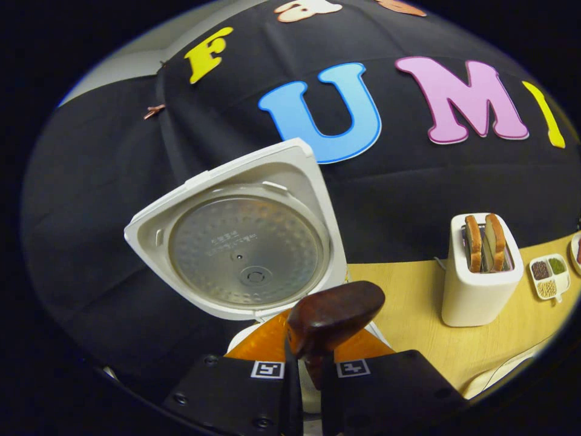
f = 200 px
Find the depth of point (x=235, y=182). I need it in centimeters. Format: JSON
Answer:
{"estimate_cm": 17.9}
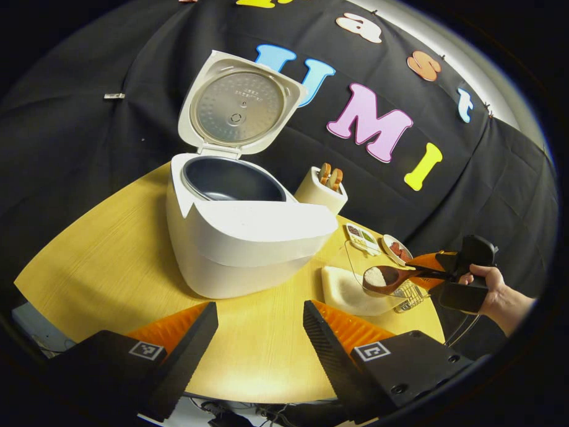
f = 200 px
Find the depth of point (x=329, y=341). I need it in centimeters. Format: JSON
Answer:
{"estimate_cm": 8.7}
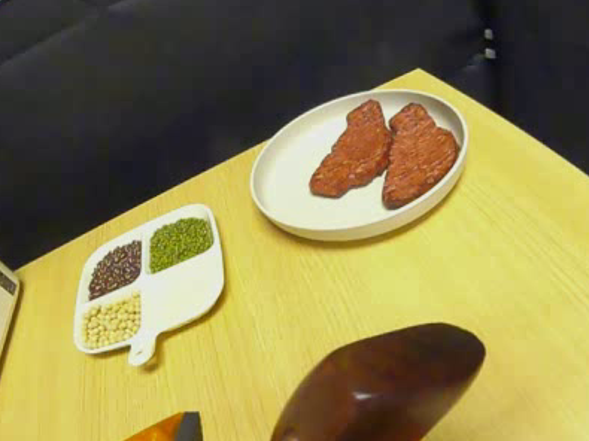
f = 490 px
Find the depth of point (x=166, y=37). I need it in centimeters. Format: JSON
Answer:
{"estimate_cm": 53.5}
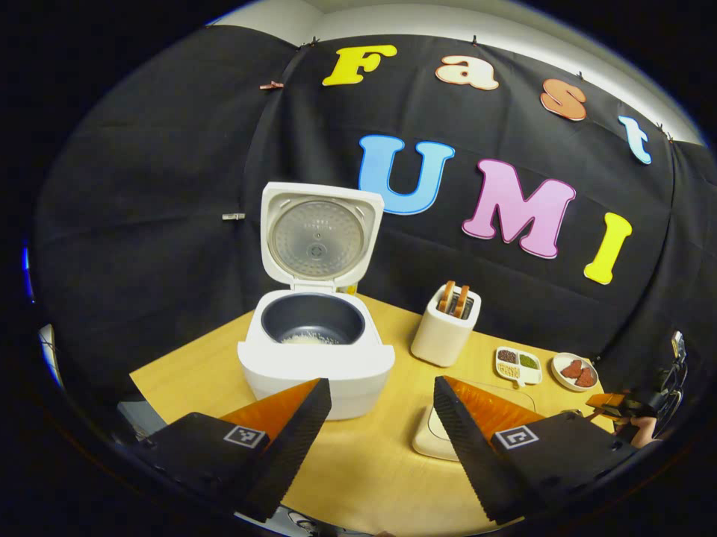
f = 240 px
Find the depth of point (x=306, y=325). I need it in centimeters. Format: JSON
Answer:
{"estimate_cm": 54.3}
